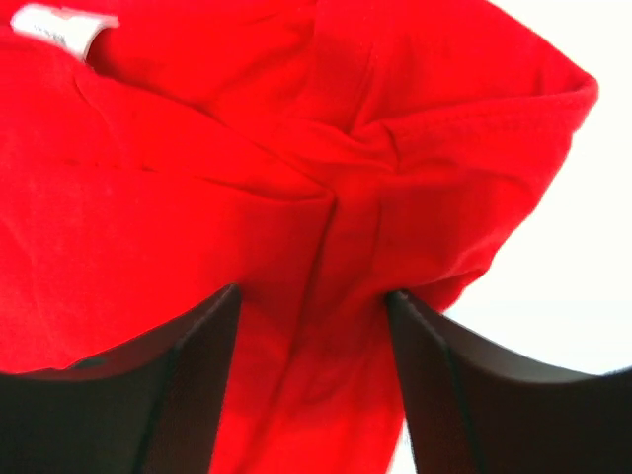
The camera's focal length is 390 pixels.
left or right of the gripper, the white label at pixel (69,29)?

Left

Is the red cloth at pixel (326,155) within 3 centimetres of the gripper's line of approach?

No

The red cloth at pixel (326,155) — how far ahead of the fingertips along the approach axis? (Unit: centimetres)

2.9 centimetres

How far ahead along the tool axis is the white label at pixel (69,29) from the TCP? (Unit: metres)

0.073 metres

